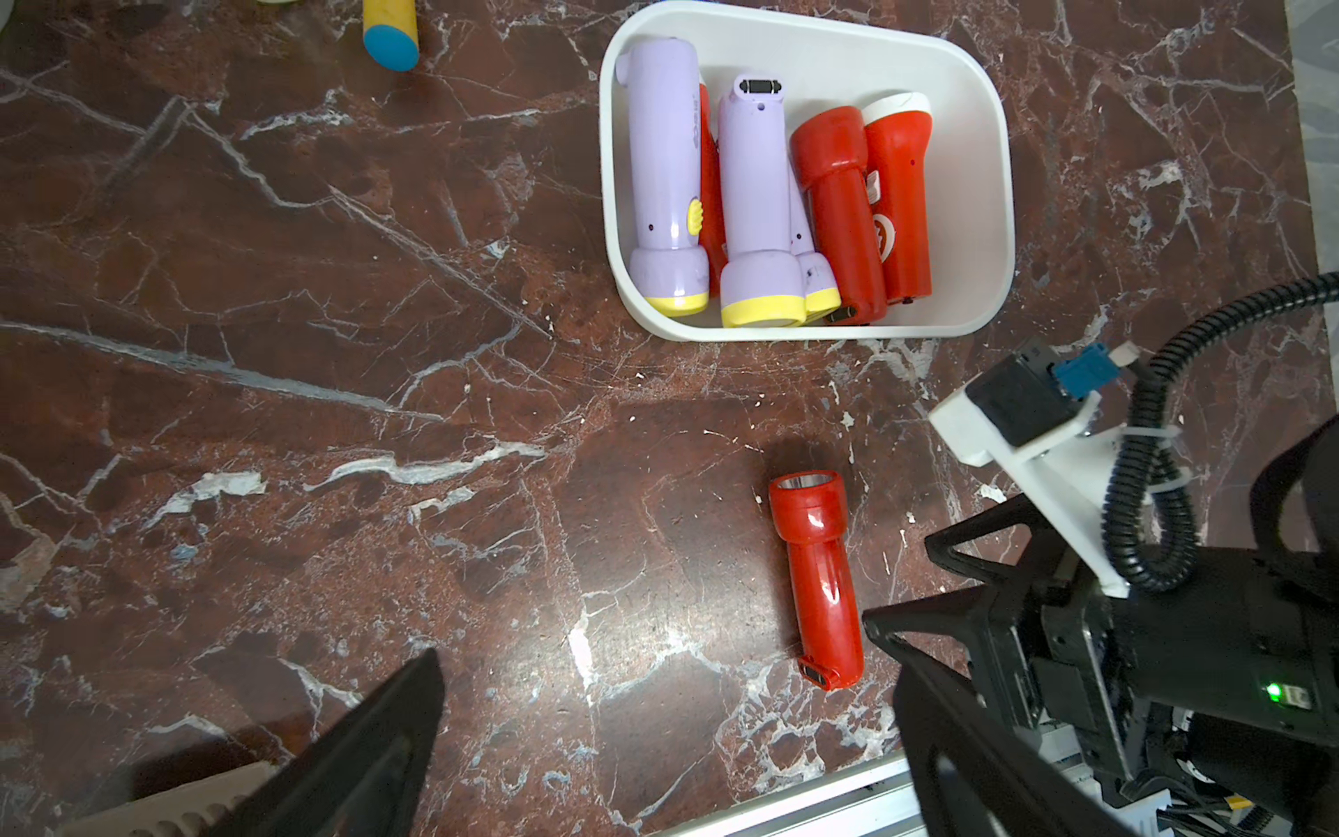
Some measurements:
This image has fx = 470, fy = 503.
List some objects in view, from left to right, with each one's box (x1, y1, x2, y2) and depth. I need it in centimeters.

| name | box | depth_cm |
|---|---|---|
| white plastic bin | [600, 0, 1015, 342] | 27.9 |
| purple flashlight | [615, 38, 709, 317] | 25.0 |
| red flashlight | [699, 84, 727, 297] | 26.9 |
| purple flashlight | [718, 74, 808, 328] | 23.6 |
| red flashlight | [769, 471, 864, 691] | 27.3 |
| purple flashlight | [787, 166, 841, 322] | 27.3 |
| red flashlight | [791, 107, 887, 325] | 28.4 |
| red flashlight | [862, 93, 932, 303] | 28.9 |

